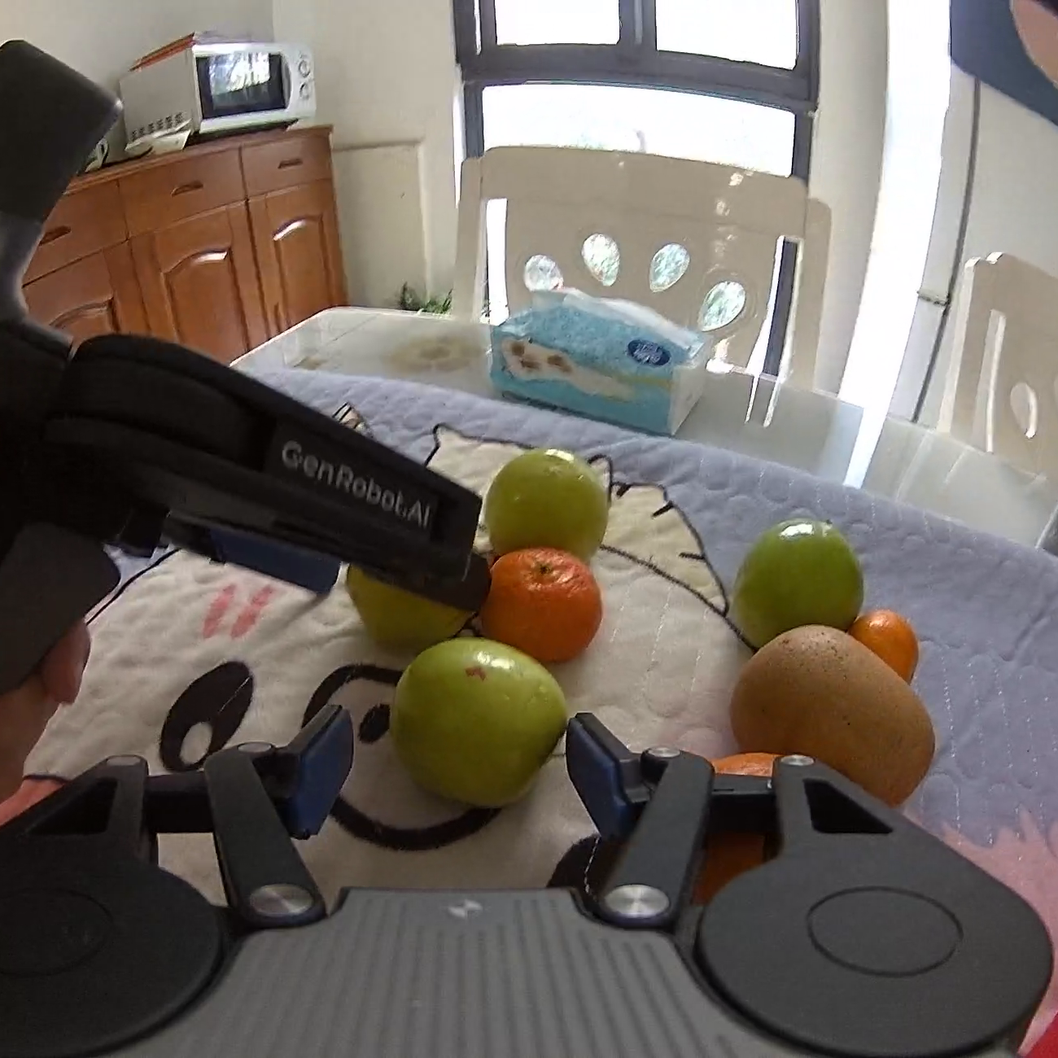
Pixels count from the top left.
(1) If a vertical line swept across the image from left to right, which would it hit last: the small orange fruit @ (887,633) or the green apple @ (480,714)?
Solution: The small orange fruit.
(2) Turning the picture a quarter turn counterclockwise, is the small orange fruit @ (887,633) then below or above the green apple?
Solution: Above.
